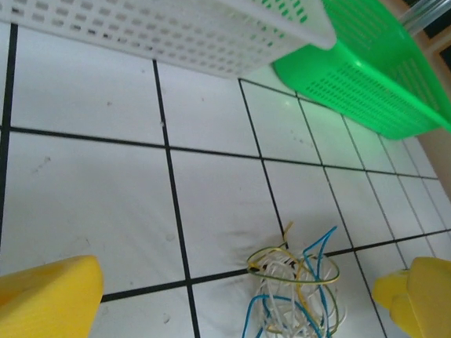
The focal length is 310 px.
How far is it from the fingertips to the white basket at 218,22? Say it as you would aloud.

eighteen centimetres

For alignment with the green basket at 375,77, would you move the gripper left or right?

right

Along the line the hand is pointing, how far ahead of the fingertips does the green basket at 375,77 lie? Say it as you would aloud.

twenty-eight centimetres

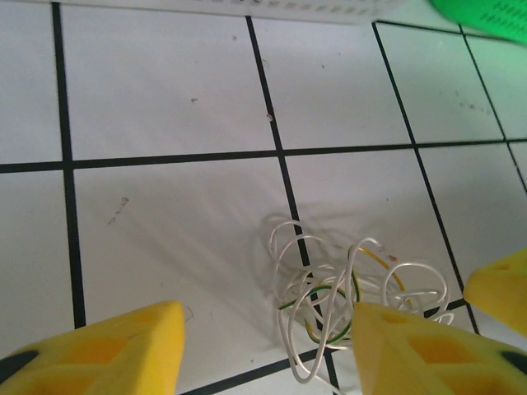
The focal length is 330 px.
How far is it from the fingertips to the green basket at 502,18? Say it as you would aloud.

thirty-one centimetres

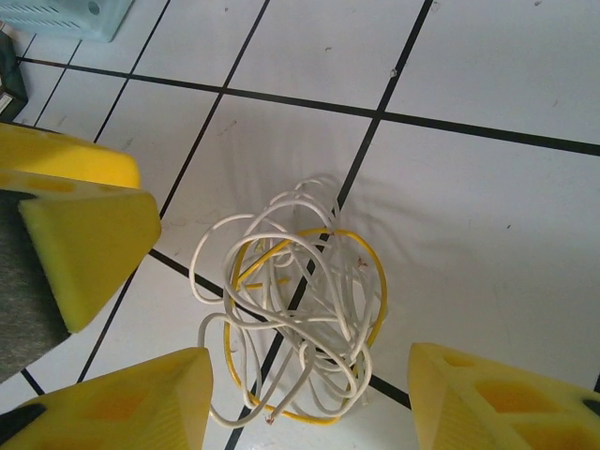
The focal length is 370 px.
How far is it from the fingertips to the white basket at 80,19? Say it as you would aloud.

thirty-one centimetres

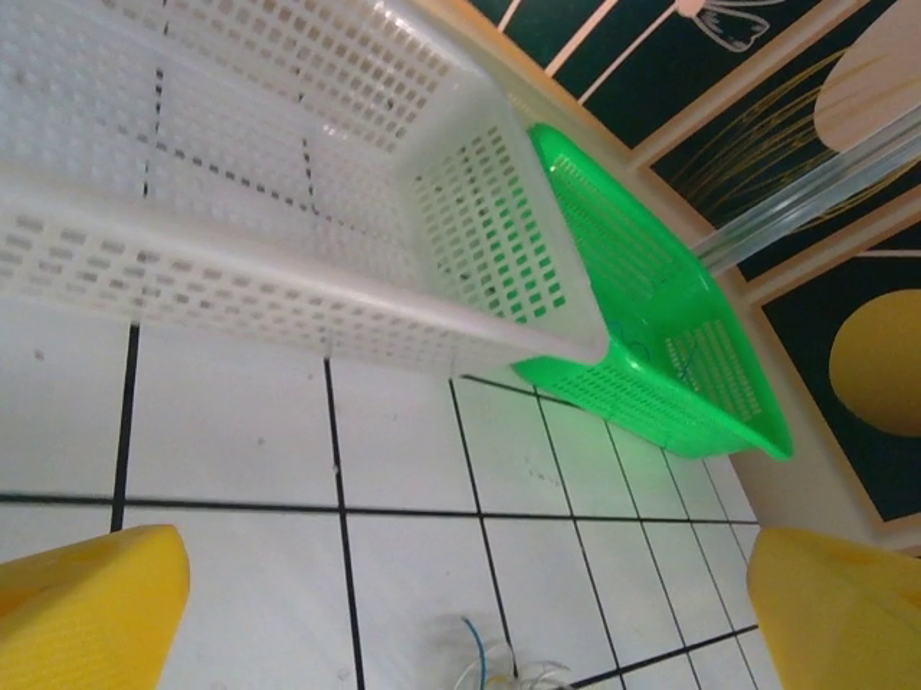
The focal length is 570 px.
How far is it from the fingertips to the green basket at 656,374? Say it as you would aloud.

thirty-three centimetres

